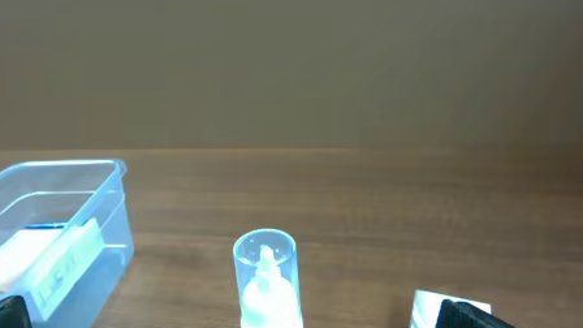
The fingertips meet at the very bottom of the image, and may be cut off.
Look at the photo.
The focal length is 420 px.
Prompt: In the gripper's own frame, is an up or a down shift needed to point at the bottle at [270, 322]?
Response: down

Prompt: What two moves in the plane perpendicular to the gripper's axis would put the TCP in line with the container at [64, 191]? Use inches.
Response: 7.1 in to the left; 5.0 in down

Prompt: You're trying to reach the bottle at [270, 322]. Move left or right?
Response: right

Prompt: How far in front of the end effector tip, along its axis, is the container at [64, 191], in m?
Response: 0.297 m

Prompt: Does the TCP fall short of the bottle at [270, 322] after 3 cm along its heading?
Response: yes

